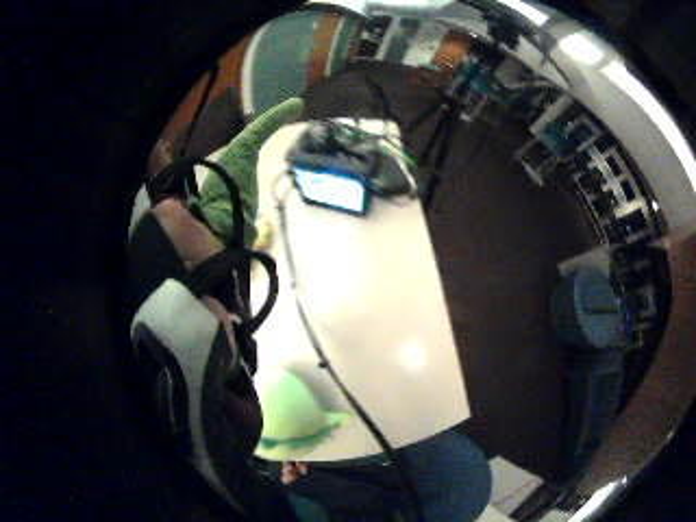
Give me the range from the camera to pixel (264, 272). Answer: 20.6 cm
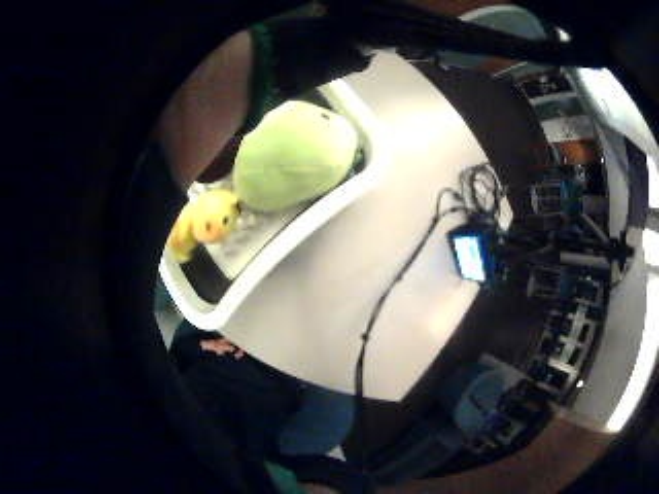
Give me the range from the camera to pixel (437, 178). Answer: 34.9 cm
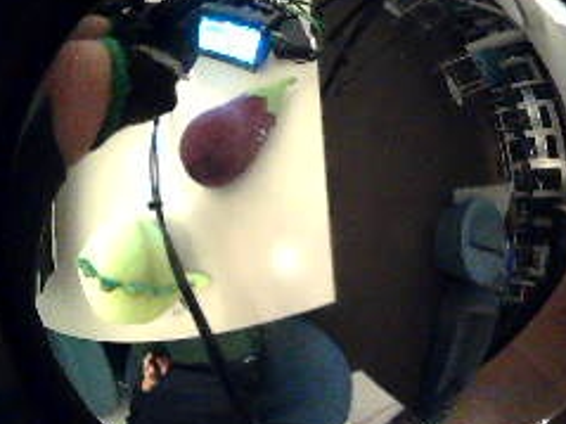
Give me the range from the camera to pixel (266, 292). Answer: 27.7 cm
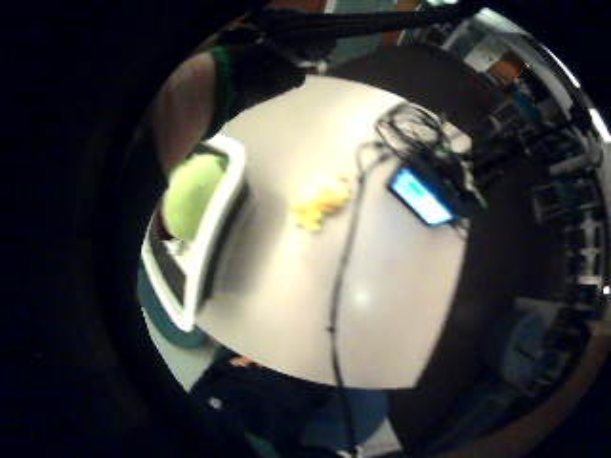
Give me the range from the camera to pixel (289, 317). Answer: 23.2 cm
